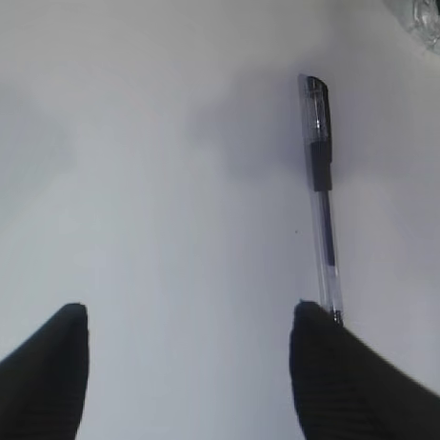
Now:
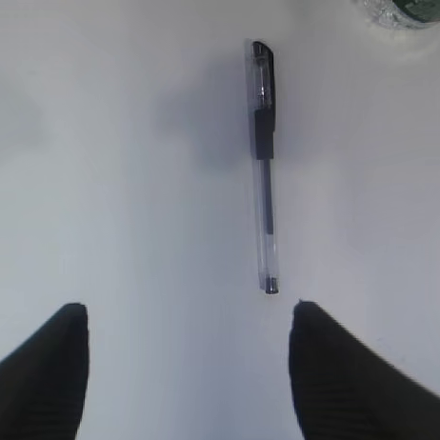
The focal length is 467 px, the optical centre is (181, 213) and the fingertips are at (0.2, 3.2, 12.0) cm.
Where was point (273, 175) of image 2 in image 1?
[332, 206]
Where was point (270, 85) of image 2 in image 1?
[325, 117]
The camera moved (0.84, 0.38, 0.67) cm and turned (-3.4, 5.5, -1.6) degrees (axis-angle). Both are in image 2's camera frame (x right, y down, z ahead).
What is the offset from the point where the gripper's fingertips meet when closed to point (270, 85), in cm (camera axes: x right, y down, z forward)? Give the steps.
Same point in image 1: (325, 117)
Lens distortion: small
Corrected for the turn = (325, 117) rotated by (3.4, -5.5, 1.6) degrees = (282, 94)
Shift in x = 282 − 270 = 12 px
Pixels from centre = 282 − 181 = 101 px
Depth = (focal length × move right − pixels from centre × move ahead) ÷ shift = (467 × 0.84 − 101 × 0.67) ÷ 12 = (392.28 − 67.67) ÷ 12 = 324.61 ÷ 12 = 27.1 cm
Right of the camera = (x − centre x) × depth ÷ focal length = (270 − 181) × 27.1 ÷ 467 = 5.2 cm
Down from the camera = (y − centre y) × depth ÷ focal length = (85 − 213) × 27.1 ÷ 467 = -7.4 cm
From the fingertips = (right, down, depth) − fingertips = (5.2, -7.4, 27.1) − (0.2, 3.2, 12.0) = (5.0, -10.6, 15.1) cm
Is that point where the fingertips would close? no
